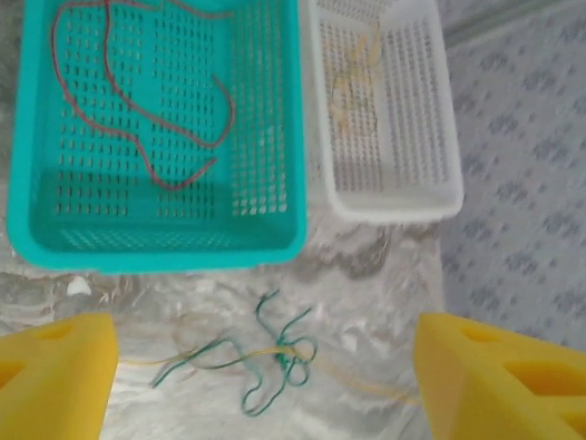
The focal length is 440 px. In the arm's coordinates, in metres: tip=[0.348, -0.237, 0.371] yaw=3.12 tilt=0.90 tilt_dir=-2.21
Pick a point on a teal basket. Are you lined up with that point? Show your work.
Teal basket: pixel (153, 251)
Spot straight below the gripper: (20, 296)
Gap right in the picture ≈ 0.078 m
Gap up in the picture ≈ 0.037 m
Picture right, in the arm's axes = (cos(yaw), sin(yaw)) = (cos(3.12), sin(3.12)) = (-1.000, 0.022)
Picture up, in the arm's axes = (-sin(yaw), cos(yaw)) = (-0.022, -1.000)
Move = gap right × picture right + gap up × picture up = 0.078 × (-1.000, 0.022) + 0.037 × (-0.022, -1.000) = (-0.079, -0.035) m
Target = tip + move = (0.348, -0.237) + (-0.079, -0.035) = (0.269, -0.272) m
Length of the move = √((-0.079)² + (-0.035)²) = 0.086 m
Lined up (within 0.02 m)? 0.086 ≥ 0.02, so no
